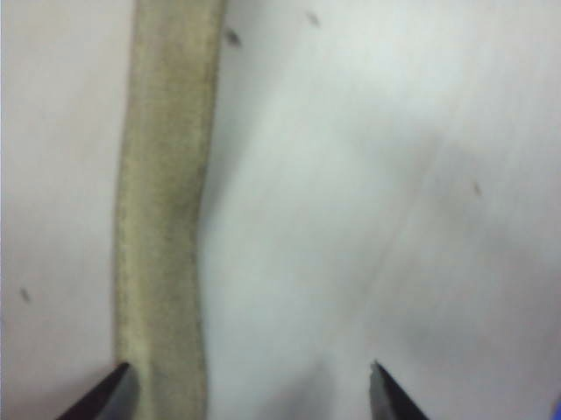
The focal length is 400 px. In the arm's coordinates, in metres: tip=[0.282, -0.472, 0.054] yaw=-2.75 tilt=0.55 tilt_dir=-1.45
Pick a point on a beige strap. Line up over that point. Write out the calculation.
Beige strap: pixel (176, 31)
Where the gripper would land: (245, 353)
Offset right in the picture ≈ -0.019 m
Offset up in the picture ≈ 0.080 m
Picture right, in the arm's axes = (cos(yaw), sin(yaw)) = (cos(-2.75), sin(-2.75)) = (-0.924, -0.382)
Picture up, in the arm's axes = (-sin(yaw), cos(yaw)) = (0.382, -0.924)
Move = offset right * picture right + offset up * picture up = -0.019 * (-0.924, -0.382) + 0.080 * (0.382, -0.924) = (0.048, -0.067) m
Target = tip + move = (0.282, -0.472) + (0.048, -0.067) = (0.330, -0.539) m
Length of the move = sqrt(0.048^2 + (-0.067)^2) = 0.082 m
Lined up before moving (within 0.02 m)? 0.082 >= 0.02, so no
